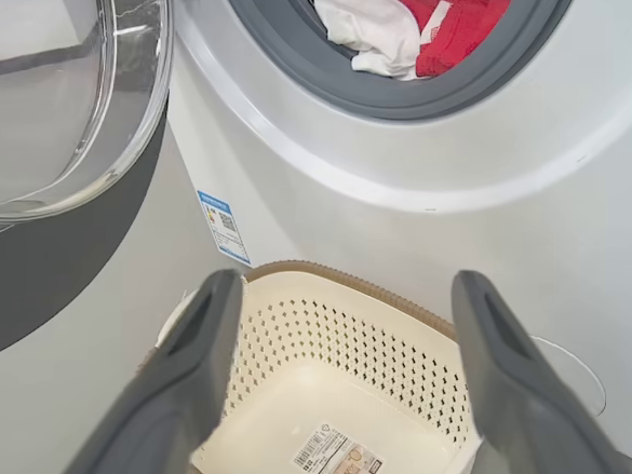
| real distance the spot at pixel (498, 355) to the spot at pixel (577, 232) | 31.6 centimeters |
| distance from camera to the spot at pixel (306, 439) | 55.2 centimeters |
| the spot at pixel (419, 384) to the spot at pixel (359, 189) straight line | 20.4 centimeters |
| depth of the spot at pixel (366, 448) | 53.1 centimeters |
| the spot at pixel (498, 355) observed depth | 8.0 centimeters |
